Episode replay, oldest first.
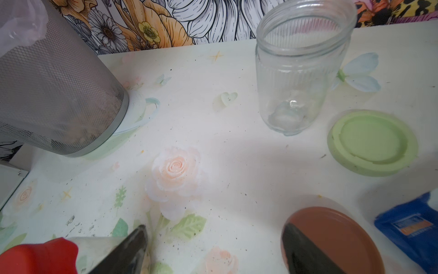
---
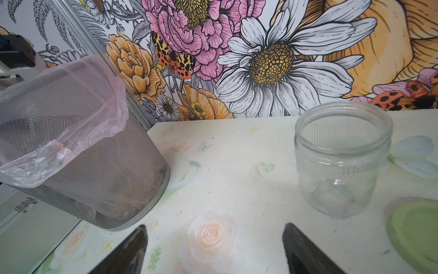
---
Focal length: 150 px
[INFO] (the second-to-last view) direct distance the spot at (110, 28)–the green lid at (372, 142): 27.0 in
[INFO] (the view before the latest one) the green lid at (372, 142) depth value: 7.6 in
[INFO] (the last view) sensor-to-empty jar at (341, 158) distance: 5.4 in
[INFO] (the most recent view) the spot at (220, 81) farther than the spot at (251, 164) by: 4.4 in
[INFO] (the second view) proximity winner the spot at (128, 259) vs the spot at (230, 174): the spot at (128, 259)
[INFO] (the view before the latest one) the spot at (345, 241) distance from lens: 5.9 in
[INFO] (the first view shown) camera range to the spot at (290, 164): 8.4 in
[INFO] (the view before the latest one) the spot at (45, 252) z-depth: 4.8 in
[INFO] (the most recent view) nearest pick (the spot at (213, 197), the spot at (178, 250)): the spot at (178, 250)
